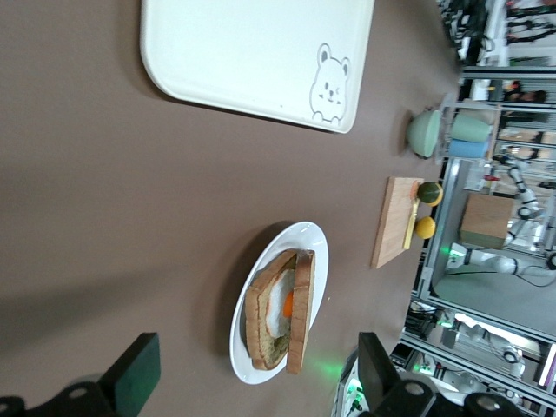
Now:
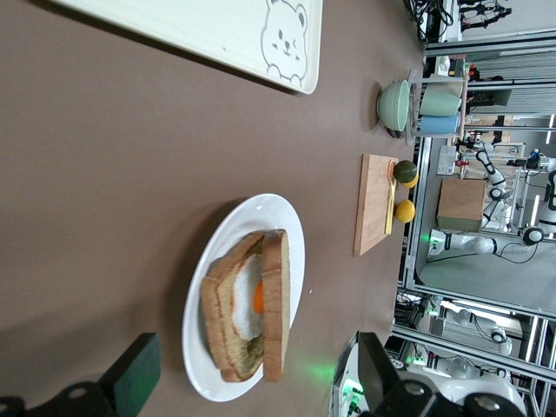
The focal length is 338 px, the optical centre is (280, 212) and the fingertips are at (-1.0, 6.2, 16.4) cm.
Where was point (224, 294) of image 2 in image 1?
[263, 301]
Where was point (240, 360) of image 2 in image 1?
[268, 353]
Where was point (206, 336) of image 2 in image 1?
[245, 332]
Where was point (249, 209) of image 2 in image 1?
[288, 235]
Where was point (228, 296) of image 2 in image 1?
[265, 303]
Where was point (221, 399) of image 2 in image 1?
[250, 381]
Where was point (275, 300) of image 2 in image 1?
[302, 310]
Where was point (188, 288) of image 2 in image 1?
[238, 296]
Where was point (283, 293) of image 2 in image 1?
[308, 304]
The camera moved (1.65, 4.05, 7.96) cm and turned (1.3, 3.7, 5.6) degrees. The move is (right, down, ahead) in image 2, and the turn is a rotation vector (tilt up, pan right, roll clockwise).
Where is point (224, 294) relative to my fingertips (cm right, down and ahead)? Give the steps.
Match in image 1: (263, 301)
Lens distortion: small
Corrected for the turn = (263, 301) rotated by (-1.3, -3.7, -5.6) degrees = (250, 312)
Disparity in x = 250 - 224 = 26 px
Pixels from centre = 250 - 280 = -30 px
Depth = (focal length * move right - pixels from centre * move ahead) / disparity = (338 * 1.65 - (-30) * 7.96) / 26 = (557.7 - (-238.8)) / 26 = 796.5 / 26 = 30.6 cm
Right of the camera = (x - centre x) * depth / focal length = (224 - 280) * 30.6 / 338 = -5.1 cm
Down from the camera = (y - centre y) * depth / focal length = (294 - 212) * 30.6 / 338 = 7.4 cm
From the fingertips = (right, down, depth) - fingertips = (-5.1, 7.4, 30.6) - (-1.0, 6.2, 16.4) = (-4.1, 1.2, 14.2) cm
Would closing now pinch that exact spot? no
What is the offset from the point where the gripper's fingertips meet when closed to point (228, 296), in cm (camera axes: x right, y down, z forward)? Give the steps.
Match in image 1: (265, 303)
Lens distortion: small
Corrected for the turn = (265, 303) rotated by (-1.3, -3.7, -5.6) degrees = (252, 314)
Disparity in x = 252 - 228 = 24 px
Pixels from centre = 252 - 280 = -28 px
Depth = (focal length * move right - pixels from centre * move ahead) / disparity = (338 * 1.65 - (-28) * 7.96) / 24 = (557.7 - (-222.88)) / 24 = 780.58 / 24 = 32.5 cm
Right of the camera = (x - centre x) * depth / focal length = (228 - 280) * 32.5 / 338 = -5.0 cm
Down from the camera = (y - centre y) * depth / focal length = (296 - 212) * 32.5 / 338 = 8.1 cm
From the fingertips = (right, down, depth) - fingertips = (-5.0, 8.1, 32.5) - (-1.0, 6.2, 16.4) = (-4.0, 1.9, 16.1) cm
Would closing now pinch that exact spot? no
